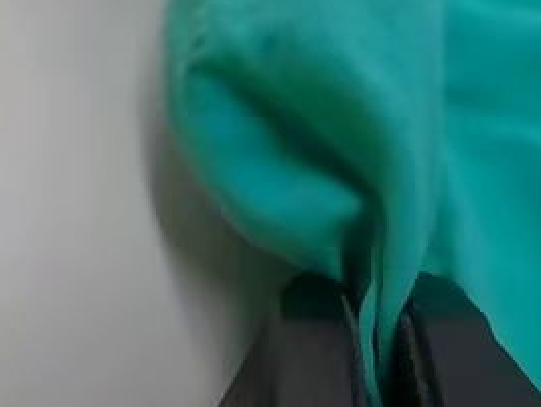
- Give the depth of the spot at pixel (x=266, y=96) relative to the camera.
- Around 8.1 centimetres
- Give the depth of the spot at pixel (x=232, y=183) relative to the camera.
- Around 8.3 centimetres
- Give the depth of the spot at pixel (x=511, y=288) relative to the camera.
- Around 10.3 centimetres
- Give the depth of the spot at pixel (x=327, y=329) relative to the camera.
- Around 7.5 centimetres
- Give the depth of the spot at pixel (x=436, y=288) relative to the camera.
- Around 8.0 centimetres
